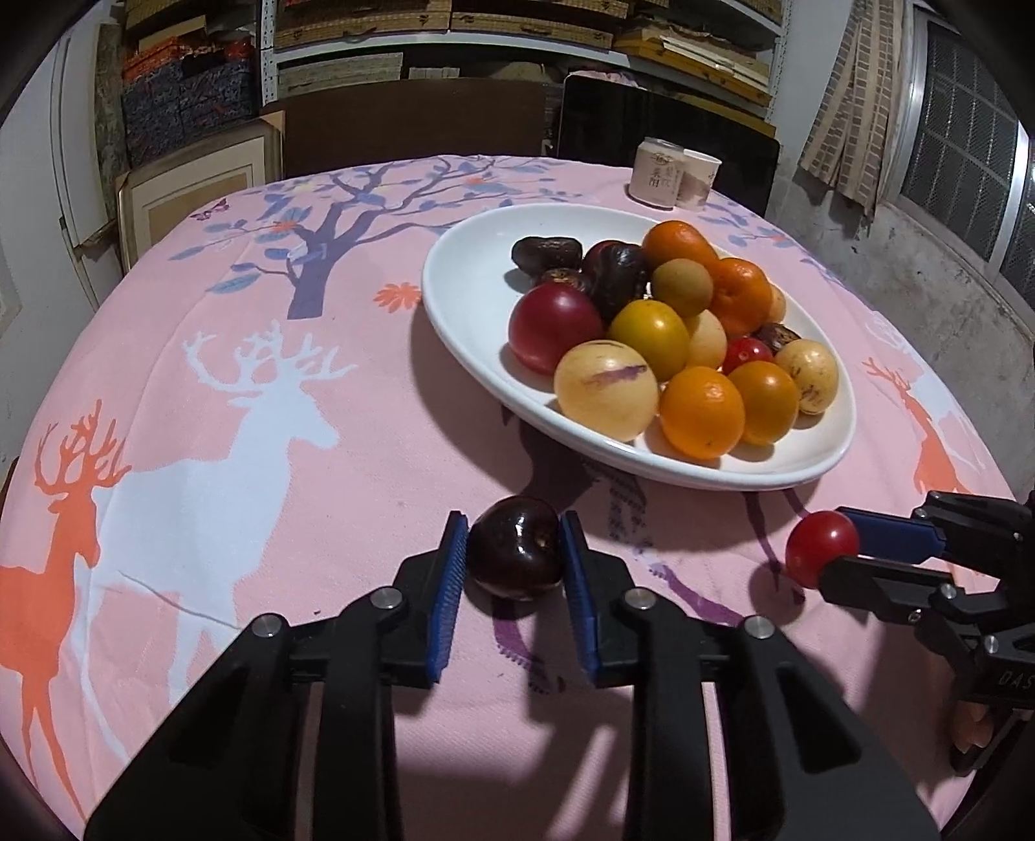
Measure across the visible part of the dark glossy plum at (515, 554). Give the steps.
Physical size ≈ 3.2 cm
Edge pixels: (515, 495), (515, 600)
Size in pixels = 600 - 495 = 105 px
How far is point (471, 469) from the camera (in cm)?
15.3
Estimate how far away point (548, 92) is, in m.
0.946
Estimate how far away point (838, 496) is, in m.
0.159
